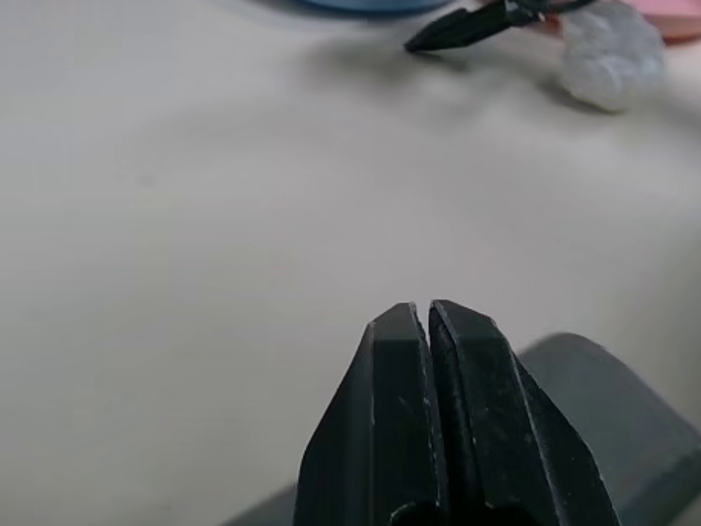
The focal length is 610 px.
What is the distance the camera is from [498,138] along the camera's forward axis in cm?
31.9

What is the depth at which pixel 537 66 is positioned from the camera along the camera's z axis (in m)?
0.379

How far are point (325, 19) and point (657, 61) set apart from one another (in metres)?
0.215

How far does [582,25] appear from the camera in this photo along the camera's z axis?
0.318 meters

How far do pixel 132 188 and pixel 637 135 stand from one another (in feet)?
0.873

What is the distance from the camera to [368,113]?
1.086 feet

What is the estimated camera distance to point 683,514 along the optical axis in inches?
6.66

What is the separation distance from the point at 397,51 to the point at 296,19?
3.12 inches

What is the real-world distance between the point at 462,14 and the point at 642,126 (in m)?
0.121

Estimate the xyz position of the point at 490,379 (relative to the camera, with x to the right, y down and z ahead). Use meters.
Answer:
(0.016, 0.014, 0.070)

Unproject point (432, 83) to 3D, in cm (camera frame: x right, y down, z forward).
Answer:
(4.9, -10.7, 35.8)

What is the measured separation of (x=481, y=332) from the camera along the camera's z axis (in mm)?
80

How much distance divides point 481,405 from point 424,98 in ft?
0.992

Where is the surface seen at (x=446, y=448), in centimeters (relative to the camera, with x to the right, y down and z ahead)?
(1.0, 2.0, 6.5)

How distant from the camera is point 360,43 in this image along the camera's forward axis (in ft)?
1.285

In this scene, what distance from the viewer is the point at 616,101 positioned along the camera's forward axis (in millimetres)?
329

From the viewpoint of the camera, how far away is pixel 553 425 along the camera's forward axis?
0.223 ft
